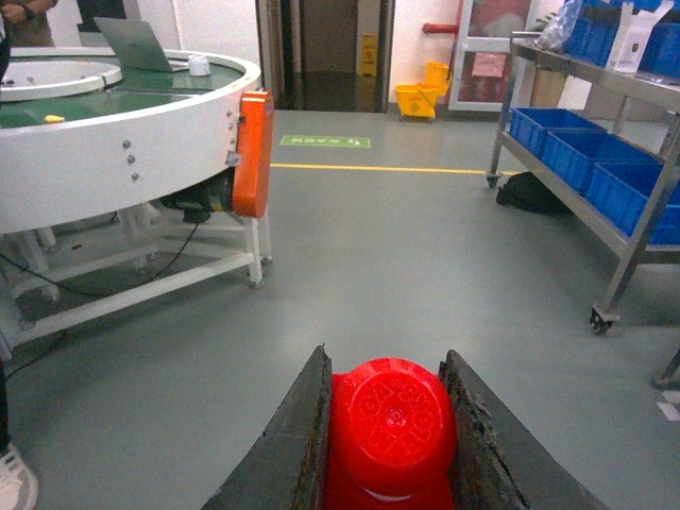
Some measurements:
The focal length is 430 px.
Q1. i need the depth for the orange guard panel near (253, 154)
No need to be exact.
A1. 148 centimetres.

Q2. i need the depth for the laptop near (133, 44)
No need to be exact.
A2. 186 centimetres.

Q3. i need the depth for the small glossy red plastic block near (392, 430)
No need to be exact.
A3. 8 centimetres.

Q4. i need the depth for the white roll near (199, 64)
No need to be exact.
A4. 185 centimetres.

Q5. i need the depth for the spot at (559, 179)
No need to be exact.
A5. 204 centimetres.

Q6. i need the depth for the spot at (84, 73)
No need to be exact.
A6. 173 centimetres.

